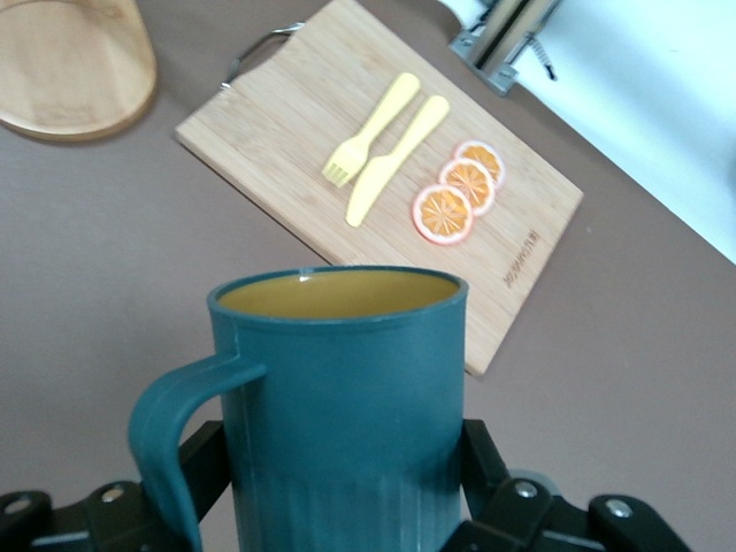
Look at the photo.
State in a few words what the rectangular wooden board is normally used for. Cutting and preparing food
Say the depth of the cup seen at (345, 391). No need to be exact. 11 cm
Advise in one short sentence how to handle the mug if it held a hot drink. Keep it upright and move it slowly so nothing spills.
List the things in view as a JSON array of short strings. ["mug", "rectangular wooden board", "fork", "knife", "orange slices", "round-edged wooden item", "black gripper jaws", "metal frame piece"]
